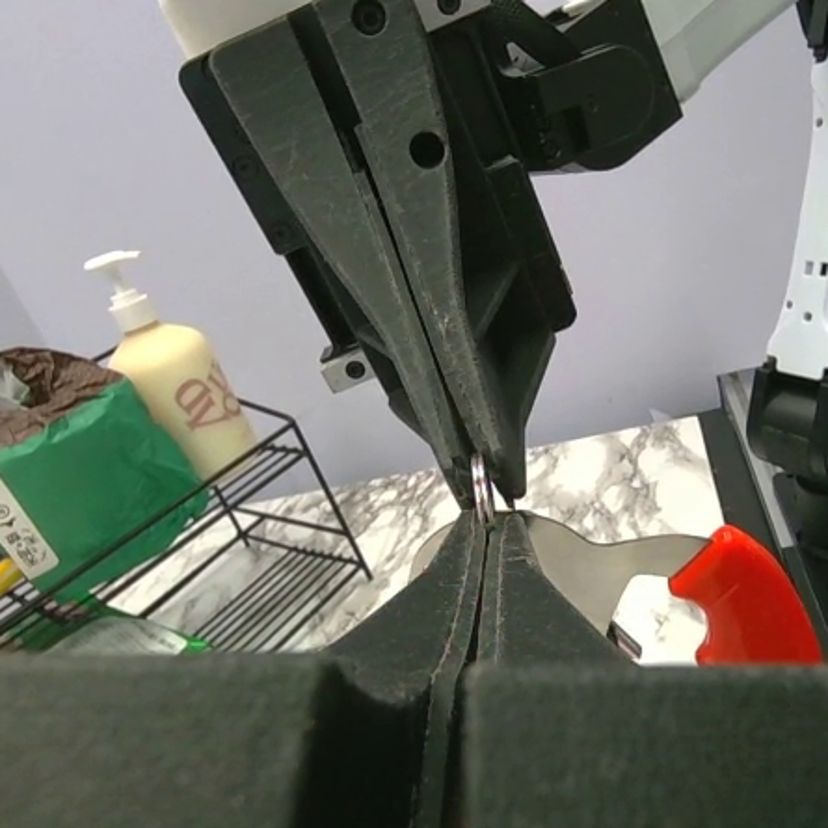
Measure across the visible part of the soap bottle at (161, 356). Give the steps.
Physical size ≈ 17.7 cm
Edges: (86, 262), (239, 454)
Size in pixels = sqrt((239 - 86)^2 + (454 - 262)^2) = 246 px
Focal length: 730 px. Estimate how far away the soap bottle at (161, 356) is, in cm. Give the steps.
Depth = focal length * physical size / size in pixels = 730 * 17.7 / 246 = 52.5 cm
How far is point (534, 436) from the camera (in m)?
0.847
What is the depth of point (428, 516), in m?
0.739
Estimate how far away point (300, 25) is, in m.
0.165
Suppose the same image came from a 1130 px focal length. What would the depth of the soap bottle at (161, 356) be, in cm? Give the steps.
Depth = focal length * physical size / size in pixels = 1130 * 17.7 / 246 = 81.3 cm
